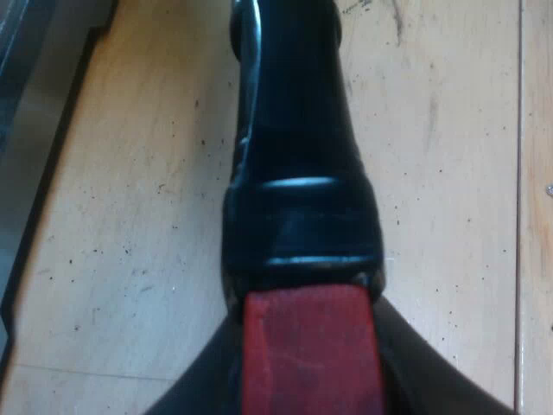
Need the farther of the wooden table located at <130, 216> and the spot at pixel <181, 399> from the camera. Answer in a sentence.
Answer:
Measured from the camera, the farther of the wooden table located at <130, 216> and the spot at pixel <181, 399> is the wooden table located at <130, 216>.
